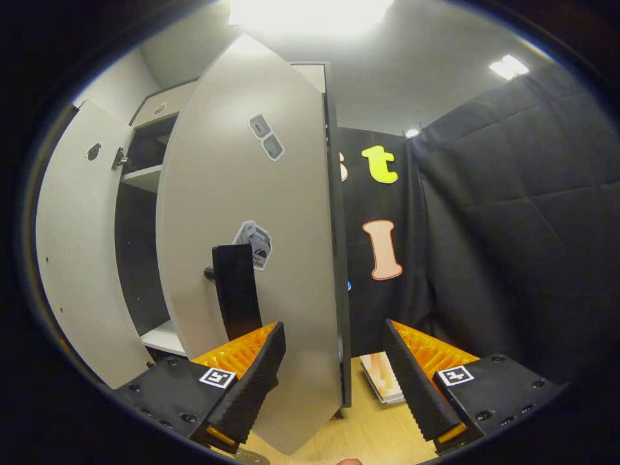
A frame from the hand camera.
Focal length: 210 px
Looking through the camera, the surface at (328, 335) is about 12.3 in away.
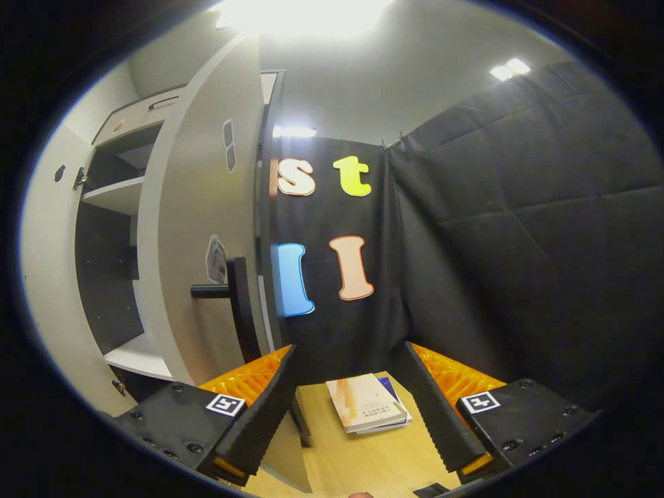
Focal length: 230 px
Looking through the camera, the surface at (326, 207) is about 38.0 in away.
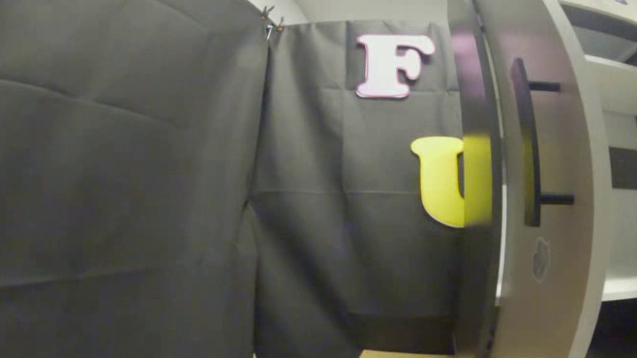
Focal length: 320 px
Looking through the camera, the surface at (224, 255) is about 32.9 in away.
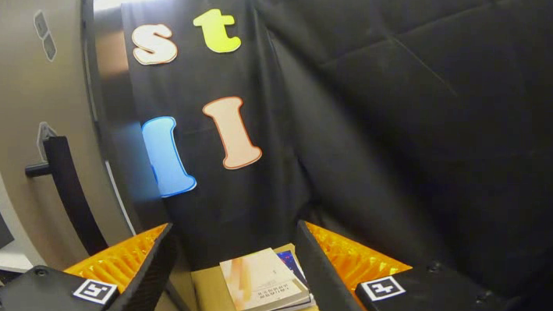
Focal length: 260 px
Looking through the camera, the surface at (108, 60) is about 13.5 in away.
